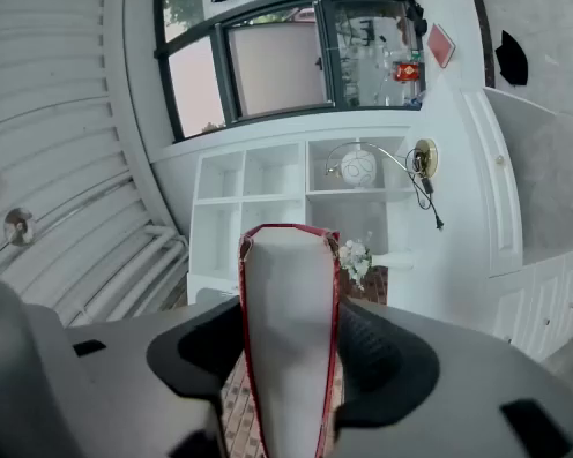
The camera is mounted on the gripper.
Question: Need depth of the surface at (x=418, y=107) from the camera. Use a full sentence.
Answer: The z-distance from the camera to the surface at (x=418, y=107) is 37.9 inches.

Question: I need to know which is nearer the camera, the book near (x=290, y=318) or the surface at (x=278, y=99). Use a full sentence.
Answer: Looking at the book near (x=290, y=318) and the surface at (x=278, y=99), the camera sits closer to the book near (x=290, y=318).

Question: Measure the straight-line distance from the book near (x=290, y=318) to the surface at (x=358, y=136). Use a full sentence.
Answer: From the book near (x=290, y=318) to the surface at (x=358, y=136) it is 36.6 inches.

Question: Tell me how far into the scene the surface at (x=381, y=61) sits, measured from the camera. Use a full sentence.
Answer: The camera sees the surface at (x=381, y=61) at a depth of 38.8 inches.

Question: Are the camera and the surface at (x=373, y=233) more than 20 inches apart? Reply YES or NO.
Answer: YES

Question: how far away is the surface at (x=358, y=136) from the camera in this shot
Use a full sentence.
Answer: Looking through the camera, the surface at (x=358, y=136) is about 30.6 inches away.

Question: I'd like the distance from the camera to the surface at (x=272, y=130). Use a full sentence.
Answer: The camera's distance to the surface at (x=272, y=130) comes out to 41.3 inches.

Question: How far into the scene is the surface at (x=269, y=307), counting from the camera? Use a full sentence.
Answer: The camera sees the surface at (x=269, y=307) at a depth of 4.0 inches.

